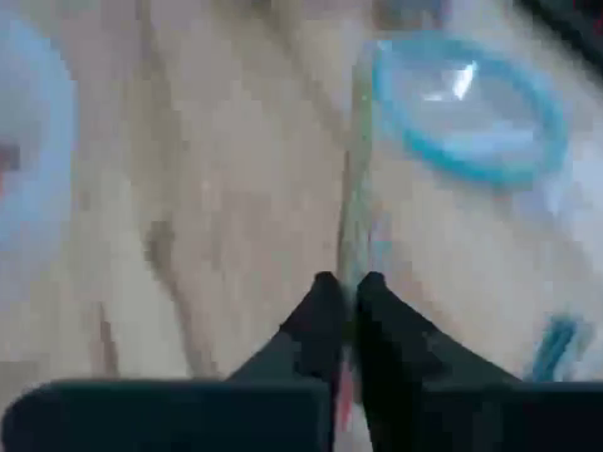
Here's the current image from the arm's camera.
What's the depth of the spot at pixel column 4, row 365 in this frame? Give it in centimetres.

17.1 centimeters.

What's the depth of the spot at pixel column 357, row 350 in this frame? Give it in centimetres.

9.0 centimeters.

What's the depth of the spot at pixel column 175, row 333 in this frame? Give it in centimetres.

19.2 centimeters.

